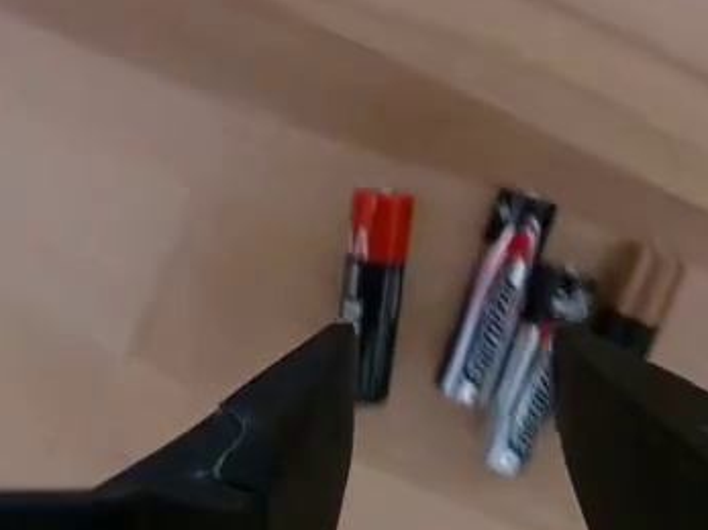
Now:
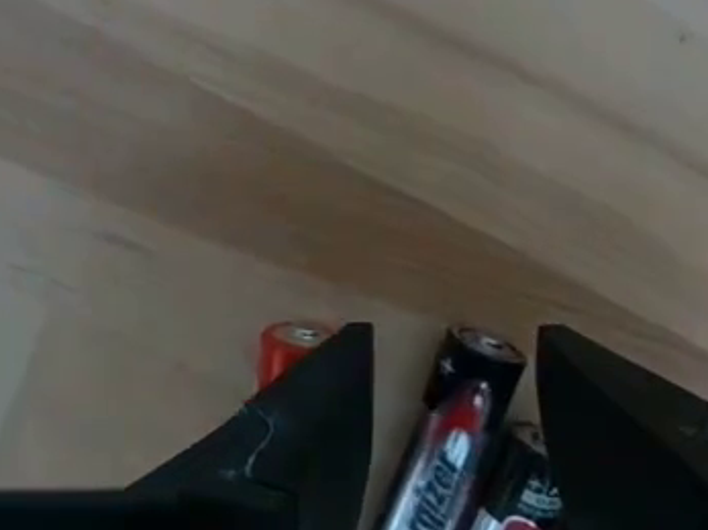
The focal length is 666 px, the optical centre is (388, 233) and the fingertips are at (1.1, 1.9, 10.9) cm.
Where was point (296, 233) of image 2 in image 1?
[373, 120]
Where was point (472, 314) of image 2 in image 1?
[512, 179]
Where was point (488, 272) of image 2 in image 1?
[523, 144]
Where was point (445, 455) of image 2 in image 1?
[506, 276]
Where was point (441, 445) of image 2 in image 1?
[502, 270]
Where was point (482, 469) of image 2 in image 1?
[529, 291]
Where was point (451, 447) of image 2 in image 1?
[510, 270]
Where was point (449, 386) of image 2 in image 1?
[504, 225]
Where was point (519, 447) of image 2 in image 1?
[555, 270]
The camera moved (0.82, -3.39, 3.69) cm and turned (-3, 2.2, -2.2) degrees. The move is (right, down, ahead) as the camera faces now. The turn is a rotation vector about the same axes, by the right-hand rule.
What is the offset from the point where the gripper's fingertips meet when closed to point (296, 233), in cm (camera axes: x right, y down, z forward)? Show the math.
Match in image 1: (373, 120)
Lens distortion: small
Without the rotation = (373, 120) rotated by (3, -2.2, 2.2) degrees = (352, 83)
Parallax in y = 83 − 233 = -150 px
Pixels from centre = 83 − 233 = -150 px
Depth = (focal length × move down − pixels from centre × move ahead) ÷ parallax = (666 × (-3.39) − (-150) × 3.69) ÷ (-150) = (-2257.74 − (-553.5)) ÷ (-150) = -1704.24 ÷ (-150) = 11.4 cm
Right of the camera = (x − centre x) × depth ÷ focal length = (296 − 388) × 11.4 ÷ 666 = -1.6 cm
Down from the camera = (y − centre y) × depth ÷ focal length = (233 − 233) × 11.4 ÷ 666 = 0.0 cm
Offset = (right, down, depth) − fingertips = (-1.6, 0.0, 11.4) − (1.1, 1.9, 10.9) = (-2.7, -1.9, 0.5) cm
Between the fingers? maybe
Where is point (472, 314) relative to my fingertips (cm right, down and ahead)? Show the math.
Match in image 1: (512, 179)
Lens distortion: small
Without the rotation = (512, 179) rotated by (3, -2.2, 2.2) degrees = (489, 149)
Parallax in y = 149 − 314 = -165 px
Pixels from centre = 149 − 233 = -84 px
Depth = (focal length × move down − pixels from centre × move ahead) ÷ parallax = (666 × (-3.39) − (-84) × 3.69) ÷ (-165) = (-2257.74 − (-309.96)) ÷ (-165) = -1947.78 ÷ (-165) = 11.8 cm
Right of the camera = (x − centre x) × depth ÷ focal length = (472 − 388) × 11.8 ÷ 666 = 1.5 cm
Down from the camera = (y − centre y) × depth ÷ focal length = (314 − 233) × 11.8 ÷ 666 = 1.4 cm
Offset = (right, down, depth) − fingertips = (1.5, 1.4, 11.8) − (1.1, 1.9, 10.9) = (0.4, -0.5, 0.9) cm
Between the fingers? maybe
